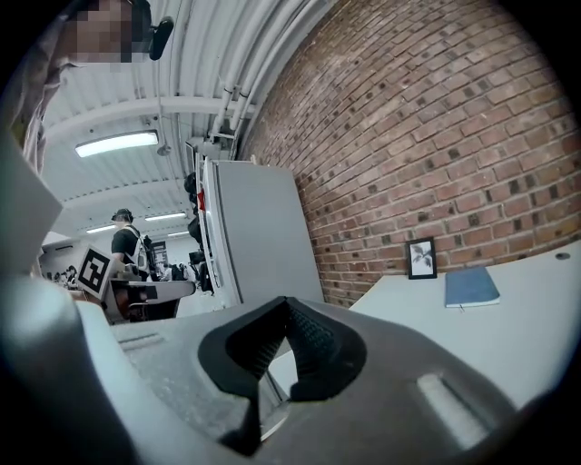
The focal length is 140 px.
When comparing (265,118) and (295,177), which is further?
(265,118)

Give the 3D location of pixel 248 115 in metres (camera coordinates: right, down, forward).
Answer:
(-0.510, -1.459, 1.425)

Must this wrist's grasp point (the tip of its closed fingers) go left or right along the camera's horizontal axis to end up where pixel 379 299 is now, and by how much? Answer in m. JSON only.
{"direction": "right", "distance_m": 0.319}

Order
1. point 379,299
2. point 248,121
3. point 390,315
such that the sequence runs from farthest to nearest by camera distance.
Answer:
point 248,121 > point 379,299 > point 390,315

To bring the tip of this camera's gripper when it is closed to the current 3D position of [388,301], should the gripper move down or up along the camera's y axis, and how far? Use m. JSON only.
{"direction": "down", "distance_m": 0.178}

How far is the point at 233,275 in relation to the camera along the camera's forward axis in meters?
0.576

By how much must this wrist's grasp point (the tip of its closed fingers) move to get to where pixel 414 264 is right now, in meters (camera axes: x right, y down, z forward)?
(0.494, 0.080, 0.309)

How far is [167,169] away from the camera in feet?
6.609

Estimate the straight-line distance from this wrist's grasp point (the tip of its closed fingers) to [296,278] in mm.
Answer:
676

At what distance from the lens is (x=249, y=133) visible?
1600 mm

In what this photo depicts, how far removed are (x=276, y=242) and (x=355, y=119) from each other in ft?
2.471

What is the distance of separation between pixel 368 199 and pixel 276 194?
0.490 meters

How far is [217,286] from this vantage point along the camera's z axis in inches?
37.32

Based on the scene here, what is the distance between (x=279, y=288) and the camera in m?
0.676

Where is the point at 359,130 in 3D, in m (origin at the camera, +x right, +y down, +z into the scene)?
(0.342, -0.478, 0.531)

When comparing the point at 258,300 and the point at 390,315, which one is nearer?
the point at 390,315

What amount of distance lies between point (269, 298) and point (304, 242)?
1.227 ft

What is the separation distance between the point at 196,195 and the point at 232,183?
66.4 cm

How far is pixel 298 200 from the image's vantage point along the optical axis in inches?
34.29

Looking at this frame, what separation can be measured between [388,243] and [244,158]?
1.994 m

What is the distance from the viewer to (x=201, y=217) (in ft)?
3.295

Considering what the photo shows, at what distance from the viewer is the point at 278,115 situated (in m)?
1.025

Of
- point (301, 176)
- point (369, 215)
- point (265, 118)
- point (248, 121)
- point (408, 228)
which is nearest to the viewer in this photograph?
point (408, 228)

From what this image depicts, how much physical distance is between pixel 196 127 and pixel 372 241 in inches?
98.20

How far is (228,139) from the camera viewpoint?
5.318 ft

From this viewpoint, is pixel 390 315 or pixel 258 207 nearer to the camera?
pixel 390 315

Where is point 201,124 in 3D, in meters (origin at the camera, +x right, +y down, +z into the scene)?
(-1.243, -1.519, 1.506)
